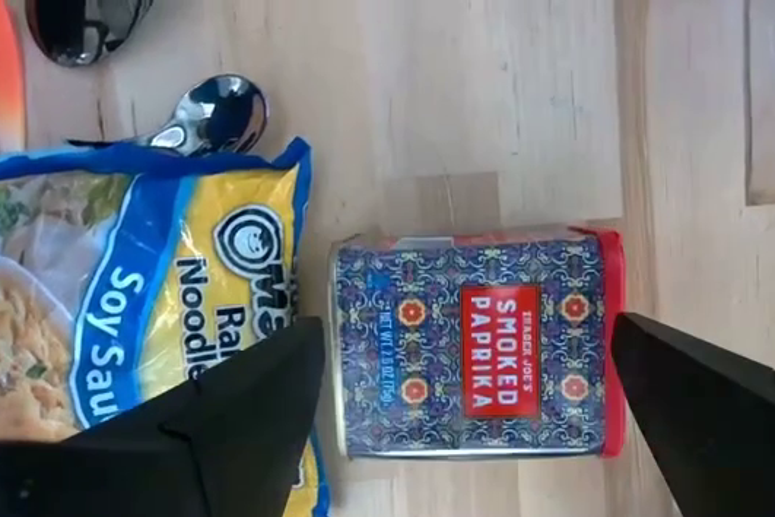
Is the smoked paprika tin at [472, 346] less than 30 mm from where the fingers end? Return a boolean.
true
